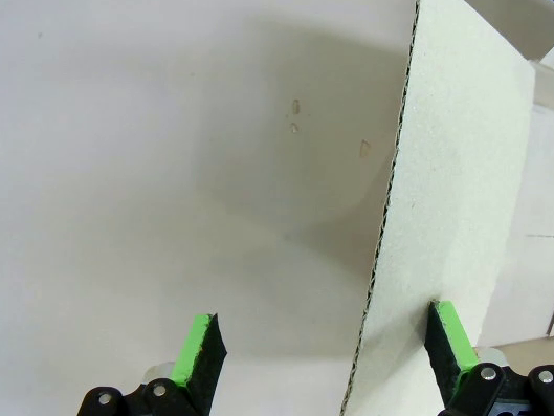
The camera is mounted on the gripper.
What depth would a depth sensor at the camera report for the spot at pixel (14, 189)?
around 0.235 m
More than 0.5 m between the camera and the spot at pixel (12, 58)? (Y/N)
N
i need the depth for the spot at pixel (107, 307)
around 0.266 m
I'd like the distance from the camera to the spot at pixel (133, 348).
around 0.277 m
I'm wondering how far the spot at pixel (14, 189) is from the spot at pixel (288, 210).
around 0.207 m
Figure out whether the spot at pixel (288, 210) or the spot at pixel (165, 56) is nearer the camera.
the spot at pixel (165, 56)
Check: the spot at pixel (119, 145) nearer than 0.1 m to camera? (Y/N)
N
